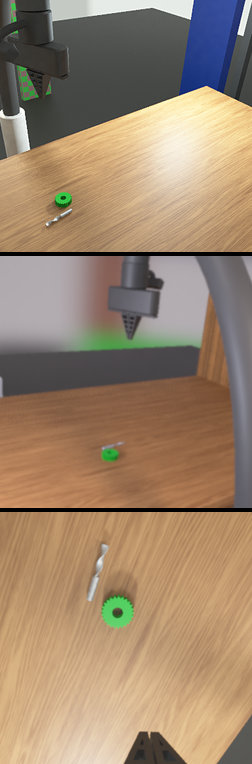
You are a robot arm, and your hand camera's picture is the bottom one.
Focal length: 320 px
Compute the x-y correction (end-effector frame, no approach) needed to point the gripper at the drill bit. Give it in mm.

42 left; 18 up

The gear is on the left or the right of the end effector?

left

In gripper-forward terms, how far away is the drill bit from the tips in mm? Leave out the unit.

305

